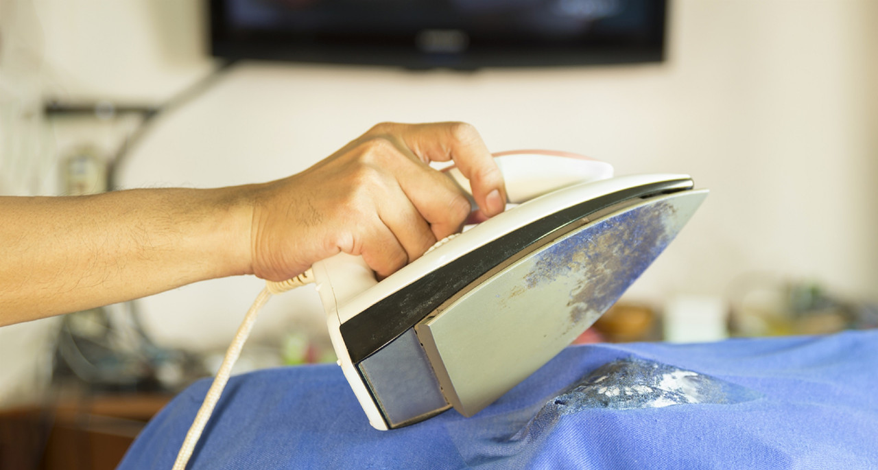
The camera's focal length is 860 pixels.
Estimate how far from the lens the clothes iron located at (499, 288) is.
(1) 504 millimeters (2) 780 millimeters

(1)

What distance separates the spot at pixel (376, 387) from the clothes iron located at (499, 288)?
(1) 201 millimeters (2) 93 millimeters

(2)

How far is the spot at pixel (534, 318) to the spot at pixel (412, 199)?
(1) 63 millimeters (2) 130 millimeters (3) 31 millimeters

(2)

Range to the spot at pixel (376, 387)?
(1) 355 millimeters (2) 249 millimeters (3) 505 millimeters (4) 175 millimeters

(3)

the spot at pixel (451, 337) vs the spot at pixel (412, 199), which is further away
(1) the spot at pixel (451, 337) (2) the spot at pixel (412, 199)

(2)

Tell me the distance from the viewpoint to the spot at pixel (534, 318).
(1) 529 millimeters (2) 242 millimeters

(1)

